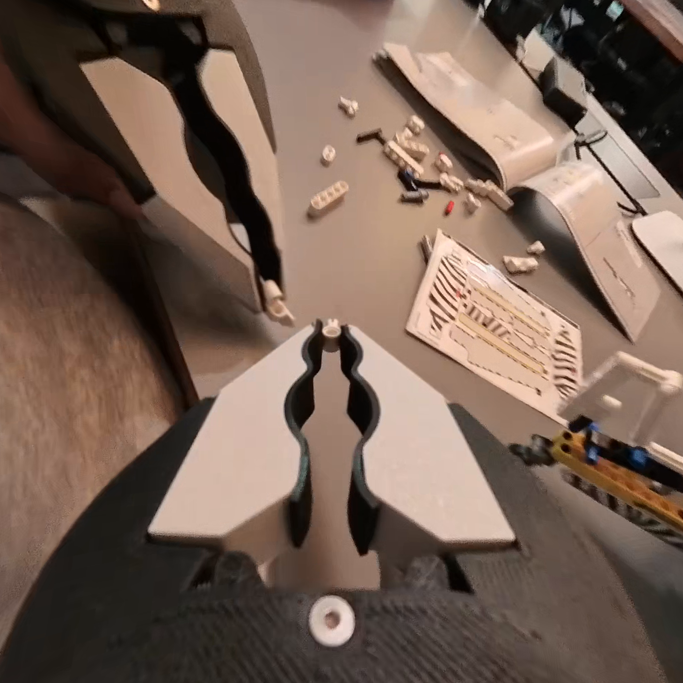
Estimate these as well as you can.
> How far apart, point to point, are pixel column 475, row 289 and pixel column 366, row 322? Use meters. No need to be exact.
Going straight from pixel column 475, row 289 to pixel column 366, row 322 covers 0.10 meters.
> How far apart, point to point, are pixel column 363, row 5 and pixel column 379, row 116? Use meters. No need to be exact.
Going straight from pixel column 363, row 5 to pixel column 379, row 116 covers 0.20 meters.
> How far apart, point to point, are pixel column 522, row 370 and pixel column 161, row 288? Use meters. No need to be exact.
Going straight from pixel column 522, row 370 to pixel column 161, row 288 covers 0.23 meters.
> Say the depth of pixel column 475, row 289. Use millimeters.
Pixel column 475, row 289 appears at a camera distance of 273 millimeters.
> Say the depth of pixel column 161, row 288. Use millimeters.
Measured from the camera, pixel column 161, row 288 is 181 millimeters away.
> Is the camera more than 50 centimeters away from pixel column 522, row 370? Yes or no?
no
